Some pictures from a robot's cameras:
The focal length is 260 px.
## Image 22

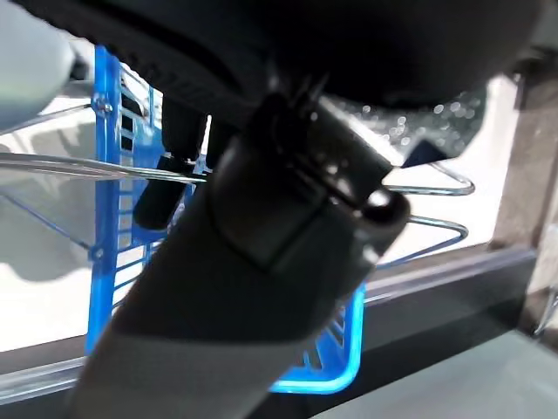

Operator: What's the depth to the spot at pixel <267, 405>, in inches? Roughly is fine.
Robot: About 24 inches.
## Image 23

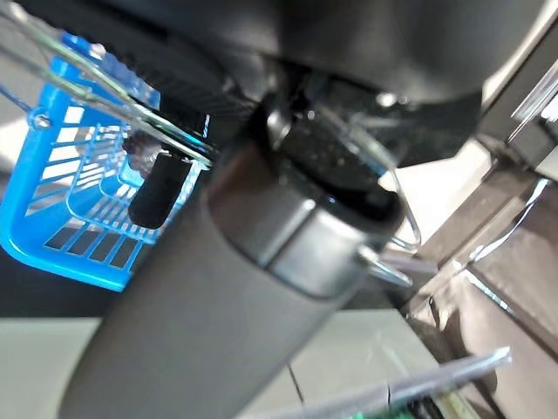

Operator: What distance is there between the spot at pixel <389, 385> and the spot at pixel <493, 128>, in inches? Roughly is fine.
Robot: About 34 inches.
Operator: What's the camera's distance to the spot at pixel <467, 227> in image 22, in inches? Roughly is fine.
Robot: About 35 inches.
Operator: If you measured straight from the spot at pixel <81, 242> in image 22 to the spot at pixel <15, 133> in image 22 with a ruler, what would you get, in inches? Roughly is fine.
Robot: About 8 inches.
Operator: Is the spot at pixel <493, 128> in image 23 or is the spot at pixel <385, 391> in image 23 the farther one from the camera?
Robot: The spot at pixel <493, 128> in image 23.
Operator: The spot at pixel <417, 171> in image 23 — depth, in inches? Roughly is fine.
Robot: About 40 inches.
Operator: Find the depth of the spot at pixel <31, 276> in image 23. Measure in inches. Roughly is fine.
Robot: About 21 inches.
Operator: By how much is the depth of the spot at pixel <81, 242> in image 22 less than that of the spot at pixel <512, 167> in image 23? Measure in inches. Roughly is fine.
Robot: 24 inches.
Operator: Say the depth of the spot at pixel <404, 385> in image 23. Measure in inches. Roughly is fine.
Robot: About 24 inches.
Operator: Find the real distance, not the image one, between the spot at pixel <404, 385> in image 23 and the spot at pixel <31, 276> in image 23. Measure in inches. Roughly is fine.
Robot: About 33 inches.
